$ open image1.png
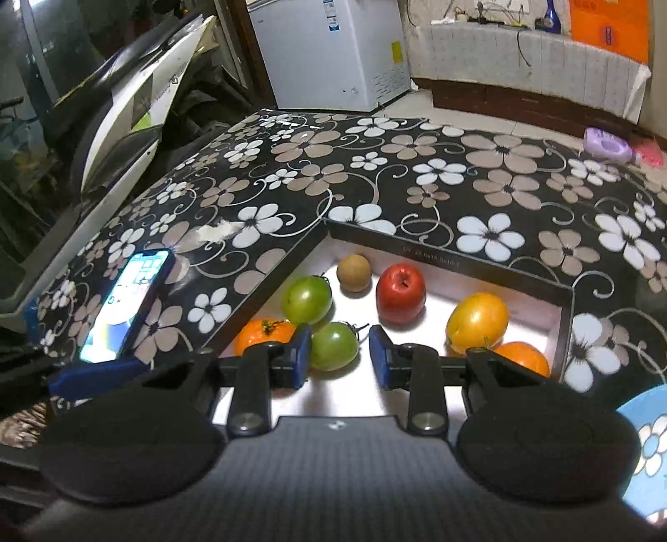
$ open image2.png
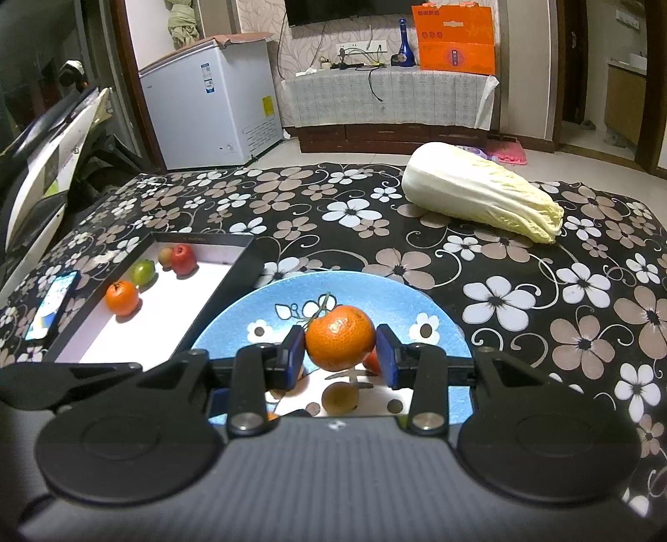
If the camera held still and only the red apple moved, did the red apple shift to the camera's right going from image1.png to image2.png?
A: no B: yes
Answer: A
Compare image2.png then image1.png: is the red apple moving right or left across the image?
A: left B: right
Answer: B
